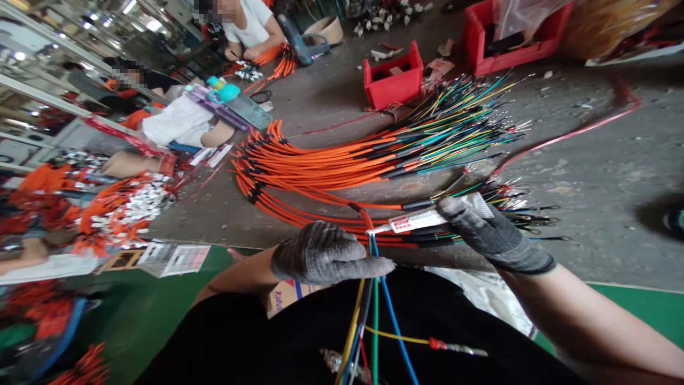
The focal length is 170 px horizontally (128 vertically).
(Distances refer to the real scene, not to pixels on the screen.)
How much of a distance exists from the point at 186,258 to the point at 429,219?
2.138 metres

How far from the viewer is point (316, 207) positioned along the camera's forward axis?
1.618ft

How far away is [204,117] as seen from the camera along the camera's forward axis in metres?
0.777

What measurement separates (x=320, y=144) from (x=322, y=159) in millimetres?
128

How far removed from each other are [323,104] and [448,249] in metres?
0.789

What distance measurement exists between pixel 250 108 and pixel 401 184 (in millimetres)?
753

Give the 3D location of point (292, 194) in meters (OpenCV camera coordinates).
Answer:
(-0.154, 0.003, 0.547)

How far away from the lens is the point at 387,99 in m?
0.524

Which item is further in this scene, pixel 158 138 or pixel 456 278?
pixel 158 138

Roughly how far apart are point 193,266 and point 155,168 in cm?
125.9

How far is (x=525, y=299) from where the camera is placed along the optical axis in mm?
208

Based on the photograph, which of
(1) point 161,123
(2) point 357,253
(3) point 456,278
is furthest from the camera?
(1) point 161,123

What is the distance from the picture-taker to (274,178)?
55.1 cm

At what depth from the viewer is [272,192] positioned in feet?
1.933

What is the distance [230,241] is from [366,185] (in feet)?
1.730

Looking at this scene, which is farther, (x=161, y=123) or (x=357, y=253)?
(x=161, y=123)

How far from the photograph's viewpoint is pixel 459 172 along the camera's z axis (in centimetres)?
39.4

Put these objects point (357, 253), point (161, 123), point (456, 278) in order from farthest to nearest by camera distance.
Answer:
point (161, 123) > point (456, 278) > point (357, 253)

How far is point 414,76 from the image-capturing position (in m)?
0.461

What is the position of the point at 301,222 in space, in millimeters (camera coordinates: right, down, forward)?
(-110, 112, 489)

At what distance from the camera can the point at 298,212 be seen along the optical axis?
51.5 centimetres

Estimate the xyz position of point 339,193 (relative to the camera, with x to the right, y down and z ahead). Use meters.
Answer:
(-0.001, 0.001, 0.481)
